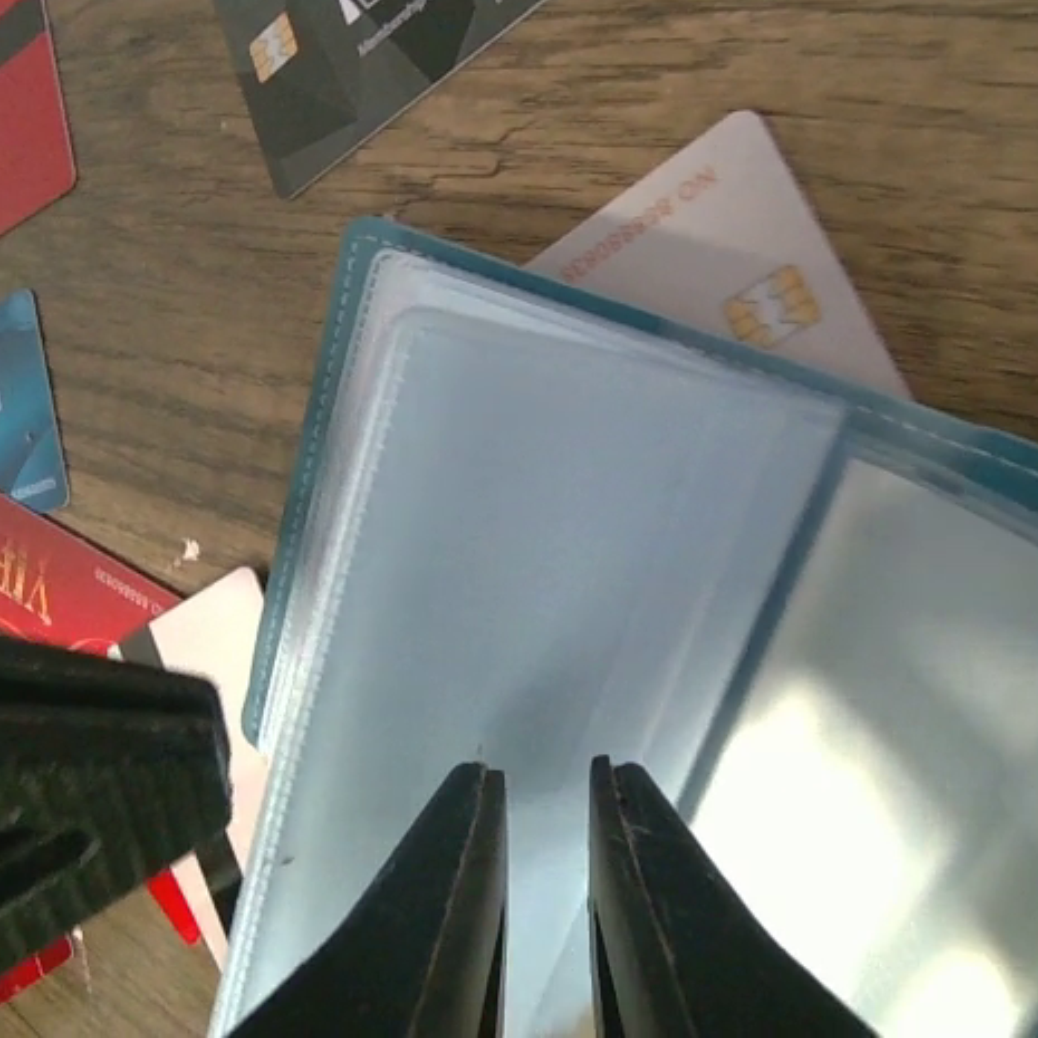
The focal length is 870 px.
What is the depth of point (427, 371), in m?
0.124
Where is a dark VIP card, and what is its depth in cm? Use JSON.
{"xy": [335, 45], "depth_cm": 15.5}
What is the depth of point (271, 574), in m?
0.163
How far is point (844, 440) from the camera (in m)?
0.108
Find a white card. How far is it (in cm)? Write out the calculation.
Position in the image: (717, 244)
Edges: (717, 333), (778, 155)
Size in the image = √((778 − 717)² + (333 − 155)²) = 188 px
True size ≈ 2.5 cm
Depth = focal length × true size ÷ size in the image = 870 × 2.5 ÷ 188 = 11.6 cm
